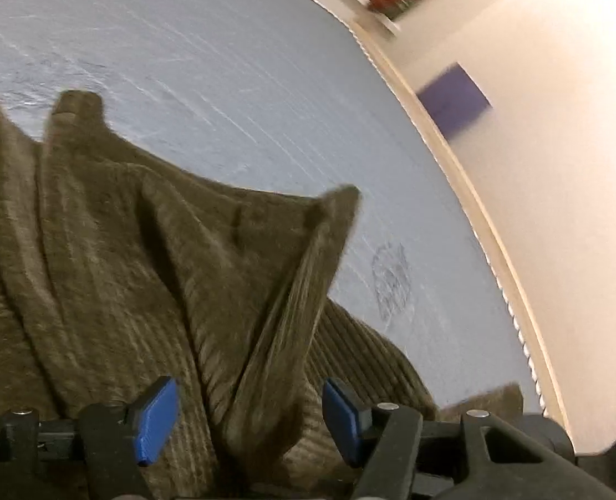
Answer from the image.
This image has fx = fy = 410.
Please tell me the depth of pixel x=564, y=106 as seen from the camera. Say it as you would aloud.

One hundred seventeen centimetres.

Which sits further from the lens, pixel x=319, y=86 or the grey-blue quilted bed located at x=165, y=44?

Pixel x=319, y=86.

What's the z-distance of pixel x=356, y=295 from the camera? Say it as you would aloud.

Forty-two centimetres.

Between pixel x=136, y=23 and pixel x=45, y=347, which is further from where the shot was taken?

Pixel x=136, y=23.

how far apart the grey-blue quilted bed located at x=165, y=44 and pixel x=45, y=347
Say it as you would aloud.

Forty centimetres.

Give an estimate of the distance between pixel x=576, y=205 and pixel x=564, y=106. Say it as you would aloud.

Thirty-five centimetres.

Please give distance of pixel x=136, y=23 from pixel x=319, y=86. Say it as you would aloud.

Thirty-seven centimetres.

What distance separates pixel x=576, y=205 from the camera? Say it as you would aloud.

One hundred twelve centimetres.

